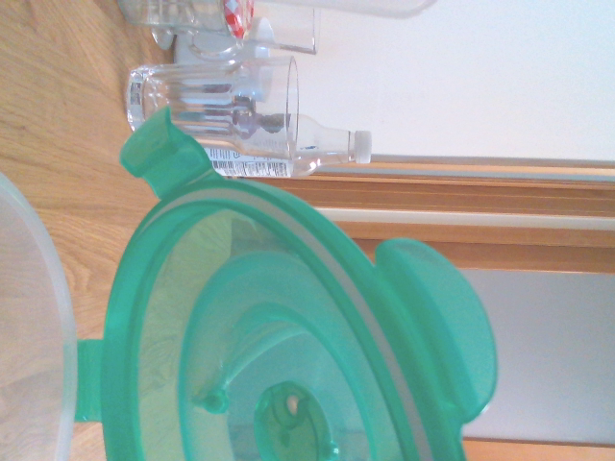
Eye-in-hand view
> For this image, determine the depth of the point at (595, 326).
That's 266.9 centimetres.
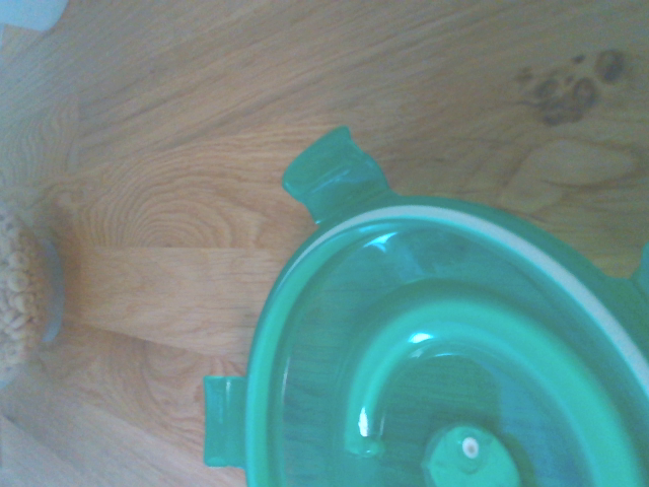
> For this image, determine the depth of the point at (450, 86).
That's 18.1 centimetres.
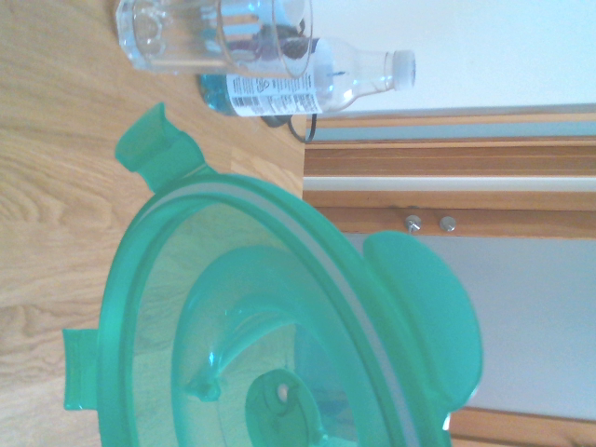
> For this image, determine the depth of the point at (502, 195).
That's 292.7 centimetres.
